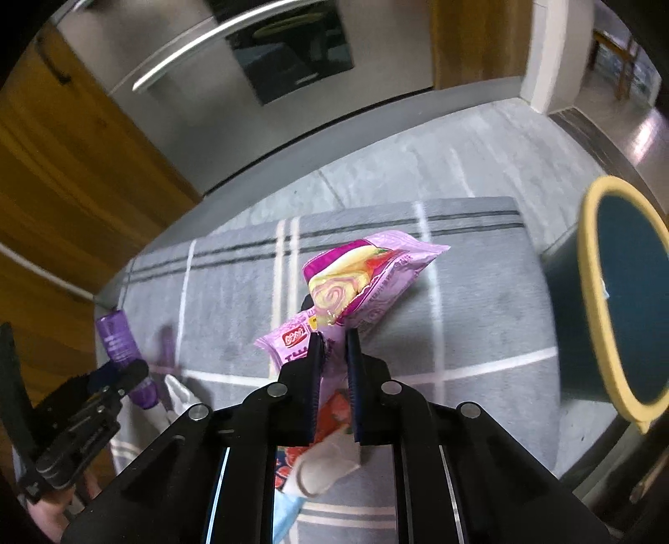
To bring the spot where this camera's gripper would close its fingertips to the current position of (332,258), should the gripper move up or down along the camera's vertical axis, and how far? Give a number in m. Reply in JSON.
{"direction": "up", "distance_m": 0.046}

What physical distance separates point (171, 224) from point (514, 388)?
0.654 m

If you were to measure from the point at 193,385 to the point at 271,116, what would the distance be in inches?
17.90

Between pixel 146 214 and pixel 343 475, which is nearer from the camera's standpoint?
pixel 343 475

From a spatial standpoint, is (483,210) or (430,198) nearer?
(483,210)

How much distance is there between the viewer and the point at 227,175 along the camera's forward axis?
478 millimetres

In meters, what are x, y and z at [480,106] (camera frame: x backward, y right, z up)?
(-0.560, 0.441, 0.515)

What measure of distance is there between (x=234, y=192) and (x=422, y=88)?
0.509m

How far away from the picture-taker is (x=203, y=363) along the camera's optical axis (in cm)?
21.5

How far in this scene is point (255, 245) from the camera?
0.805ft

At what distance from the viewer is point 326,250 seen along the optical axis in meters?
0.225

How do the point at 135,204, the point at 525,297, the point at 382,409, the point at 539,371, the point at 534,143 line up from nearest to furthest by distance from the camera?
the point at 382,409, the point at 539,371, the point at 525,297, the point at 135,204, the point at 534,143

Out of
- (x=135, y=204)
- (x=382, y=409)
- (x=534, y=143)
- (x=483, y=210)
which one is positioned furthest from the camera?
(x=534, y=143)

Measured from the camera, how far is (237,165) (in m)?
0.470

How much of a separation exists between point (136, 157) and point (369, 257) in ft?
1.558

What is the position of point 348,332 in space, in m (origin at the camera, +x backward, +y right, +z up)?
(-0.114, 0.006, -0.025)

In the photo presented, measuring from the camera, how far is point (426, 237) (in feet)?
0.678

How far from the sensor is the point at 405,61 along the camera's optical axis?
38.6cm

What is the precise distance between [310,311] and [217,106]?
414 millimetres

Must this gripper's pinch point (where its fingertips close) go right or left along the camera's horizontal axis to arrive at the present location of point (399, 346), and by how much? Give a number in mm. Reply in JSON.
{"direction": "right", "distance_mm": 47}

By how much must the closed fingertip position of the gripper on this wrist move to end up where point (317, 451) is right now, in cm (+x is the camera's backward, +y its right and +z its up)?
(-1.5, -1.2, -8.1)

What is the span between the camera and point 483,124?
53.3 cm

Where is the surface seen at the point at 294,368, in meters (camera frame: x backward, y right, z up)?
(-0.092, -0.015, -0.035)

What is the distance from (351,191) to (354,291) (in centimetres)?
46.6

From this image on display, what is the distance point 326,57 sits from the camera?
0.336 m

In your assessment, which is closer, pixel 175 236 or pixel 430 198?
pixel 430 198

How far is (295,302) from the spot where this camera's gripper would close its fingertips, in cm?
9.4
